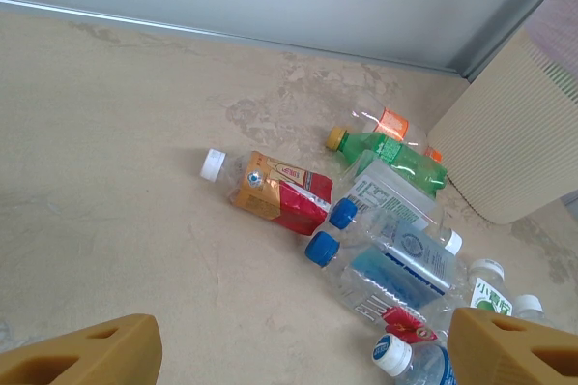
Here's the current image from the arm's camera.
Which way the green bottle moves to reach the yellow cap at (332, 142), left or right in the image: left.
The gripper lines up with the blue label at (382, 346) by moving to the right.
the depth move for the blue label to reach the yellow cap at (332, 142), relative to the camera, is farther
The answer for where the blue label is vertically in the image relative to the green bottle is down.
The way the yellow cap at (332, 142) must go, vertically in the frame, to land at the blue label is down.
